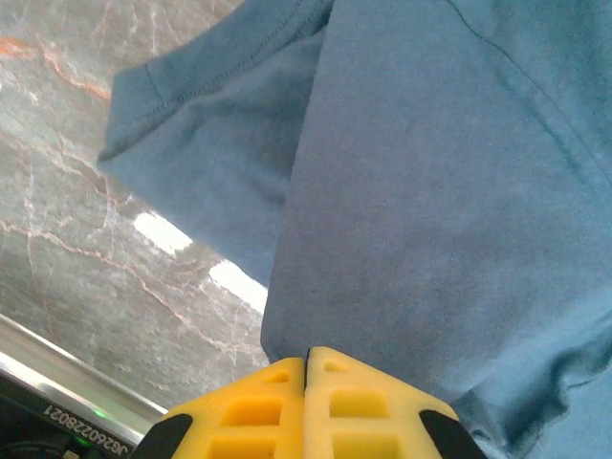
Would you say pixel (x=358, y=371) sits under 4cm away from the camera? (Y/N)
N
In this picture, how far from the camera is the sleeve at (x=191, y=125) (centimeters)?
Around 15.7cm
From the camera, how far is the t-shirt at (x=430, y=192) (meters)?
Around 0.166m
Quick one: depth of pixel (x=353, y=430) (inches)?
Around 2.3in
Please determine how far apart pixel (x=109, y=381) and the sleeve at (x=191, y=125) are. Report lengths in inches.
Around 5.5in
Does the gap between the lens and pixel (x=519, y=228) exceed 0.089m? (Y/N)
Y
